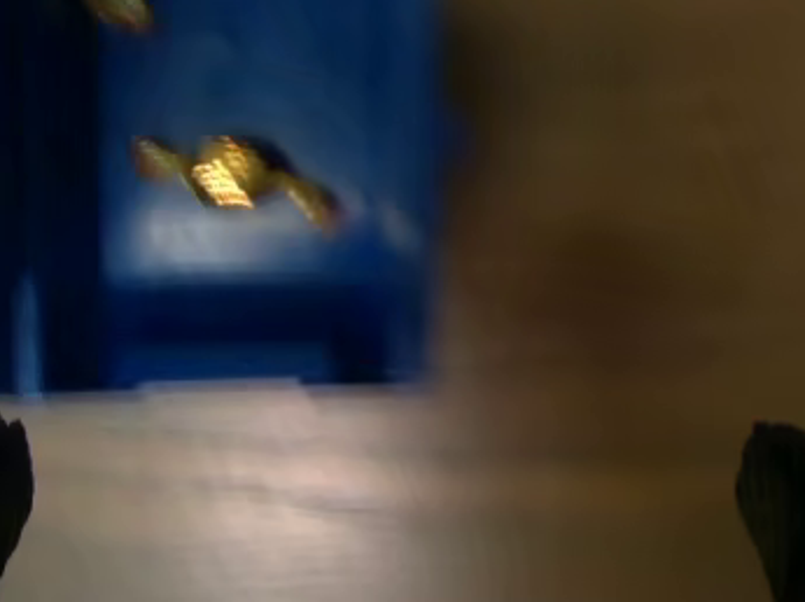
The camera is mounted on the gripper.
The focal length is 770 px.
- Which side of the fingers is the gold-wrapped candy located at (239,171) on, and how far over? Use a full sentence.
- I need to move sideways to line up with the gold-wrapped candy located at (239,171), and the move is 1.8 inches left.
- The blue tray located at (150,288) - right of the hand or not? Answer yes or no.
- No
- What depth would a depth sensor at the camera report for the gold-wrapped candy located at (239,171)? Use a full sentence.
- The gold-wrapped candy located at (239,171) lies at roughly 8.7 inches from the camera.
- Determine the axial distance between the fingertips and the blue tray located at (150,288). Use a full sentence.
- The approach-axis offset between the TCP and the blue tray located at (150,288) is 4.4 inches.
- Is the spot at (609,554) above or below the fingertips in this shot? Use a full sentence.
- The spot at (609,554) appears below the fingertips in the shot.
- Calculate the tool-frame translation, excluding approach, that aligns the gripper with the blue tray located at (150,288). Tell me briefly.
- Go 2.9 inches left and 2.4 inches down.
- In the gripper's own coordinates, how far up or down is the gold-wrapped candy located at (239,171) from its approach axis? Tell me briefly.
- The gripper should go 1.0 inches down.
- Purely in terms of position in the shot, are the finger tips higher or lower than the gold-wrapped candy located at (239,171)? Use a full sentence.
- The finger tips are lower in the shot.
